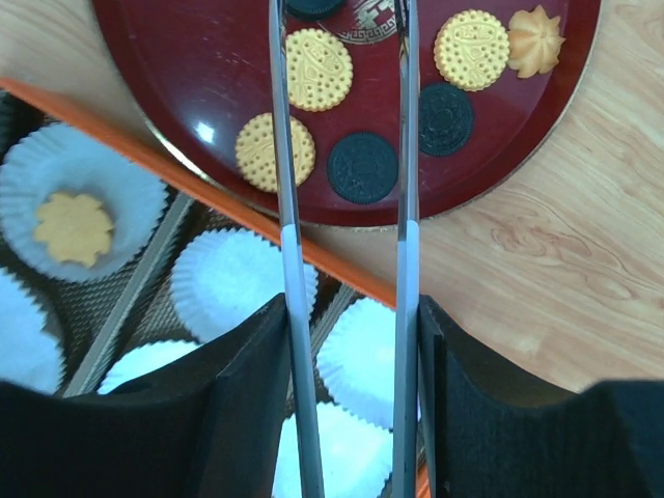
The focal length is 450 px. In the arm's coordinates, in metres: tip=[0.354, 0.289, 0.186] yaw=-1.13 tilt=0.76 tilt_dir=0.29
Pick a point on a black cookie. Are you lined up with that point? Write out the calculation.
Black cookie: pixel (362, 160)
Spot straight below the gripper: (333, 253)
Error right in the picture ~ 0.019 m
Error up in the picture ~ 0.057 m
Picture right, in the arm's axes = (cos(yaw), sin(yaw)) = (cos(-1.13), sin(-1.13)) = (0.427, -0.904)
Picture up, in the arm's axes = (-sin(yaw), cos(yaw)) = (0.904, 0.427)
Move = error right * picture right + error up * picture up = 0.019 * (0.427, -0.904) + 0.057 * (0.904, 0.427) = (0.060, 0.007) m
Goal = tip + move = (0.354, 0.289) + (0.060, 0.007) = (0.414, 0.296) m
Length of the move = sqrt(0.060**2 + 0.007**2) = 0.060 m
Lined up (within 0.02 m)? 0.060 >= 0.02, so no
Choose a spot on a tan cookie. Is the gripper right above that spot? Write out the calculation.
Tan cookie: pixel (75, 227)
Spot straight below the gripper: (333, 253)
Error right in the picture ~ -0.151 m
Error up in the picture ~ 0.016 m
Picture right, in the arm's axes = (cos(yaw), sin(yaw)) = (cos(-1.13), sin(-1.13)) = (0.427, -0.904)
Picture up, in the arm's axes = (-sin(yaw), cos(yaw)) = (0.904, 0.427)
Move = error right * picture right + error up * picture up = -0.151 * (0.427, -0.904) + 0.016 * (0.904, 0.427) = (-0.050, 0.143) m
Goal = tip + move = (0.354, 0.289) + (-0.050, 0.143) = (0.304, 0.432) m
Length of the move = sqrt((-0.050)**2 + 0.143**2) = 0.151 m
Lined up (within 0.02 m)? 0.151 >= 0.02, so no
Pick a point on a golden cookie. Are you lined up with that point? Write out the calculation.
Golden cookie: pixel (320, 61)
Spot straight below the gripper: (333, 253)
Error right in the picture ~ -0.007 m
Error up in the picture ~ 0.115 m
Picture right, in the arm's axes = (cos(yaw), sin(yaw)) = (cos(-1.13), sin(-1.13)) = (0.427, -0.904)
Picture up, in the arm's axes = (-sin(yaw), cos(yaw)) = (0.904, 0.427)
Move = error right * picture right + error up * picture up = -0.007 * (0.427, -0.904) + 0.115 * (0.904, 0.427) = (0.101, 0.055) m
Goal = tip + move = (0.354, 0.289) + (0.101, 0.055) = (0.455, 0.344) m
Length of the move = sqrt(0.101**2 + 0.055**2) = 0.115 m
Lined up (within 0.02 m)? 0.115 >= 0.02, so no
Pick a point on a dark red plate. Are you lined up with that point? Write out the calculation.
Dark red plate: pixel (188, 47)
Spot straight below the gripper: (333, 253)
Error right in the picture ~ -0.085 m
Error up in the picture ~ 0.123 m
Picture right, in the arm's axes = (cos(yaw), sin(yaw)) = (cos(-1.13), sin(-1.13)) = (0.427, -0.904)
Picture up, in the arm's axes = (-sin(yaw), cos(yaw)) = (0.904, 0.427)
Move = error right * picture right + error up * picture up = -0.085 * (0.427, -0.904) + 0.123 * (0.904, 0.427) = (0.075, 0.129) m
Goal = tip + move = (0.354, 0.289) + (0.075, 0.129) = (0.429, 0.418) m
Length of the move = sqrt(0.075**2 + 0.129**2) = 0.149 m
Lined up (within 0.02 m)? 0.149 >= 0.02, so no
